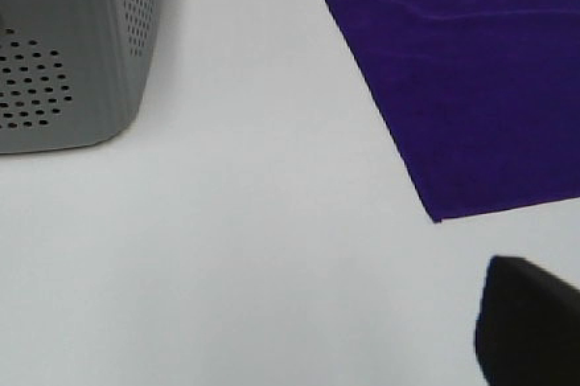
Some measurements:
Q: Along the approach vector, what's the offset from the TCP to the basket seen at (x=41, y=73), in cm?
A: about 28.7 cm
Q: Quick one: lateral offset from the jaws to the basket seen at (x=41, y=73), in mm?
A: left by 105 mm
